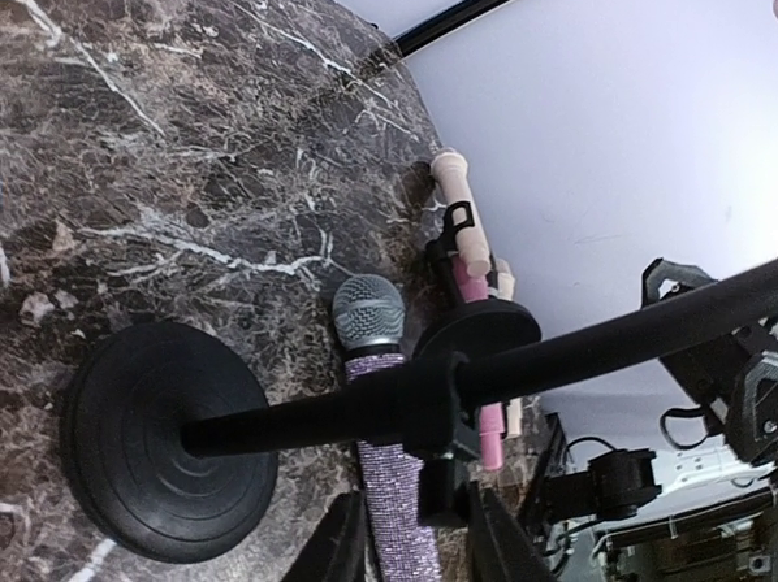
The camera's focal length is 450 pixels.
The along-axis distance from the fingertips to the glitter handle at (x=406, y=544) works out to 9.1 centimetres.
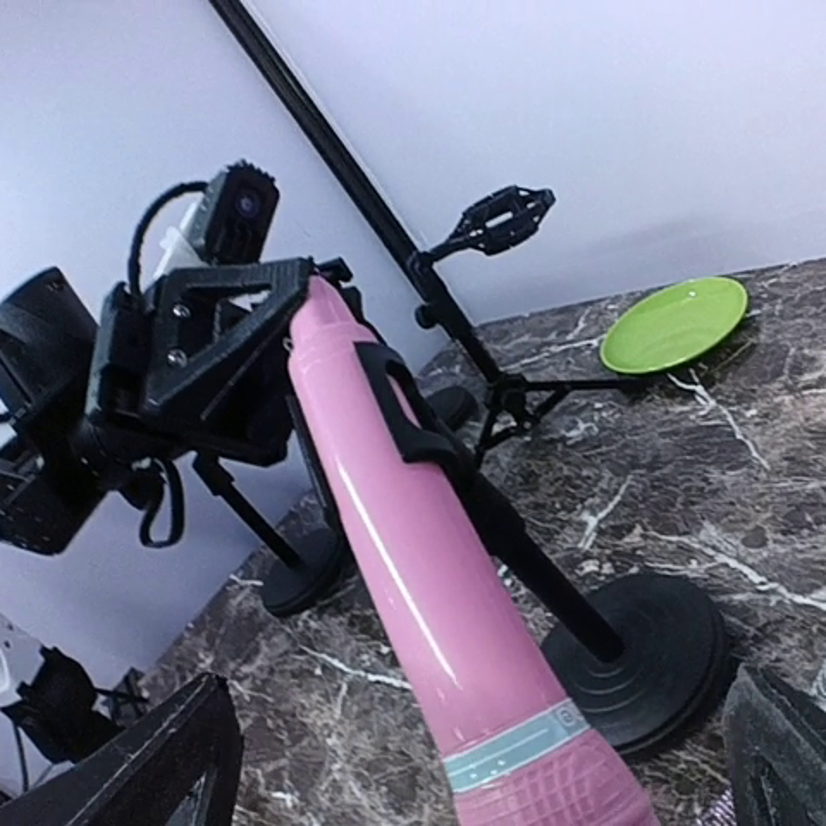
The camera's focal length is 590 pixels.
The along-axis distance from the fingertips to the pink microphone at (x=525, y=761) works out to 1.0 centimetres.
